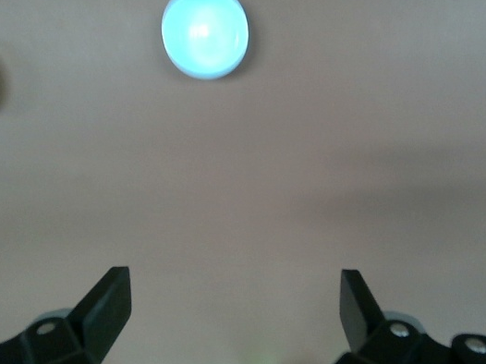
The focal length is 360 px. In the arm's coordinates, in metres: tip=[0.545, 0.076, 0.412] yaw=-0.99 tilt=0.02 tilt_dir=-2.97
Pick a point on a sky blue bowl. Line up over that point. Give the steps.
Sky blue bowl: pixel (203, 19)
Where the gripper would land: (255, 149)
Gap right in the picture ≈ -0.072 m
Gap up in the picture ≈ 0.196 m
Picture right, in the arm's axes = (cos(yaw), sin(yaw)) = (cos(-0.99), sin(-0.99)) = (0.549, -0.836)
Picture up, in the arm's axes = (-sin(yaw), cos(yaw)) = (0.836, 0.549)
Move = gap right × picture right + gap up × picture up = -0.072 × (0.549, -0.836) + 0.196 × (0.836, 0.549) = (0.124, 0.168) m
New position = tip + move = (0.545, 0.076) + (0.124, 0.168) = (0.669, 0.244) m
Length of the move = √(0.124² + 0.168²) = 0.209 m
Already lined up (within 0.02 m)? 0.209 ≥ 0.02, so no
